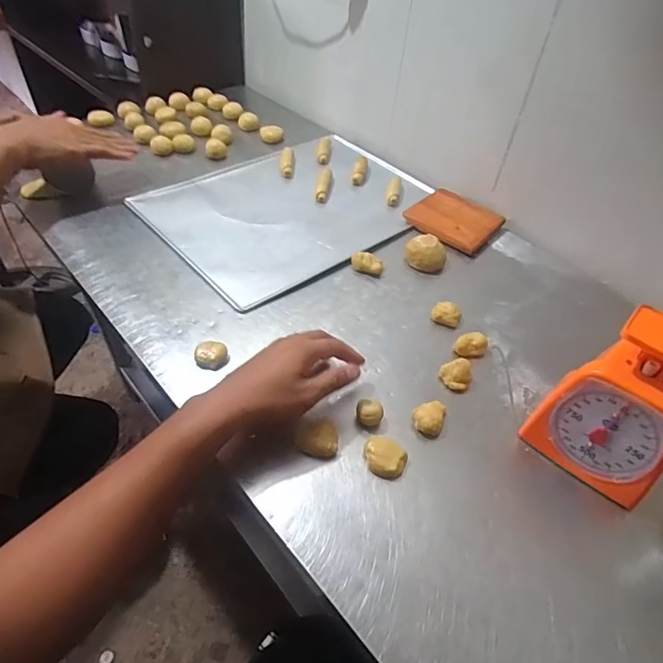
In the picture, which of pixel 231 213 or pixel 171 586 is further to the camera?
pixel 171 586

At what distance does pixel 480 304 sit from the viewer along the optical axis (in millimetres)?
641

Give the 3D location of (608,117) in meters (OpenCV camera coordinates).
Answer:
(0.402, -0.309, 0.673)

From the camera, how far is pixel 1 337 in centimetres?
88.6

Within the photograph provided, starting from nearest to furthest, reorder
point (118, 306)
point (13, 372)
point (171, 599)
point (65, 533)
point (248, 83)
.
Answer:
point (65, 533) < point (118, 306) < point (13, 372) < point (171, 599) < point (248, 83)

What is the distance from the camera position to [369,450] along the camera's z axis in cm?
45.0

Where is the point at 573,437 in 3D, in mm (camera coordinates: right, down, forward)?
(244, 107, 459)

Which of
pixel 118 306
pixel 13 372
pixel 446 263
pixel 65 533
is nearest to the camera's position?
pixel 65 533

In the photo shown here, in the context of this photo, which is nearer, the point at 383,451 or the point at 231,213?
the point at 383,451

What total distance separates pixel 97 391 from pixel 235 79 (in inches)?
39.76

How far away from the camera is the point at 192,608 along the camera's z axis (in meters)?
1.032

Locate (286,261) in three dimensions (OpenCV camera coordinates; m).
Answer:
(-0.064, -0.100, 0.669)

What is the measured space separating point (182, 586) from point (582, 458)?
0.969 meters

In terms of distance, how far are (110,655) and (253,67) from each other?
1.378m

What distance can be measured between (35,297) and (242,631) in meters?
0.840

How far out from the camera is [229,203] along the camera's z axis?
0.782 m

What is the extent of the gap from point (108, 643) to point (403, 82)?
4.227ft

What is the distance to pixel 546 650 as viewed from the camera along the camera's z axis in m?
0.350

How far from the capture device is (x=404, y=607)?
14.38 inches

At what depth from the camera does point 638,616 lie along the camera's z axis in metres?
0.376

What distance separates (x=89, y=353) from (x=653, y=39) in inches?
62.22

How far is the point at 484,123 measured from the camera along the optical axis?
76.5 centimetres

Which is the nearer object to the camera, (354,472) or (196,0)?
(354,472)
